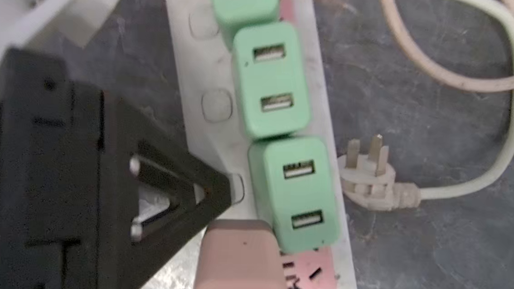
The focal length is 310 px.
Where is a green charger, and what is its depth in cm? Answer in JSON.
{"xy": [291, 175], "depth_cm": 13.2}
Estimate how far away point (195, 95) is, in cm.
18.3
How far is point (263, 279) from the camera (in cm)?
8.1
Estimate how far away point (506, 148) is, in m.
0.195
